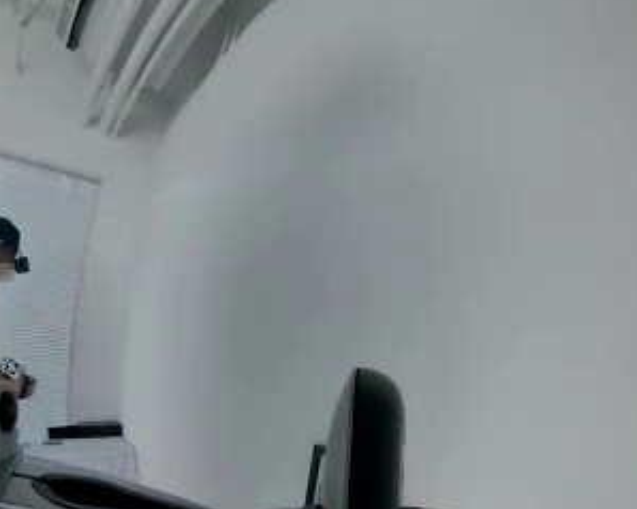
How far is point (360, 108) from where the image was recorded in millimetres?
653

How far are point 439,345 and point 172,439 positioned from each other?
100.9cm

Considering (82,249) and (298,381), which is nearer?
(298,381)

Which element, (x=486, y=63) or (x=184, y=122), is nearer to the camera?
(x=486, y=63)

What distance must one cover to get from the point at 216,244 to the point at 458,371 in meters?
0.81

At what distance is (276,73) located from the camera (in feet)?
3.47

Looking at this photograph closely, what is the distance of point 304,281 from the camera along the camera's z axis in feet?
2.03

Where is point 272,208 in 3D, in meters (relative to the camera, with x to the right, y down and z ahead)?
(-0.108, -0.110, 0.790)

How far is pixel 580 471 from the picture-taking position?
0.21 metres

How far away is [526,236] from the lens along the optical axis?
343mm

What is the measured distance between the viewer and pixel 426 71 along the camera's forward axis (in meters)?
0.55

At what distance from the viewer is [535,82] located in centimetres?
39.1

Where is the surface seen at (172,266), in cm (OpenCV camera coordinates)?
(-59.9, 2.8, 131.1)

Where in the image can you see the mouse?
(362, 497)

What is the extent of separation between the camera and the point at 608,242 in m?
0.27

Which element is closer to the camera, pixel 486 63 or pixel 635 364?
pixel 635 364

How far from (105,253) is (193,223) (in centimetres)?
121.7

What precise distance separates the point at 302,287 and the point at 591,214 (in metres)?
0.47
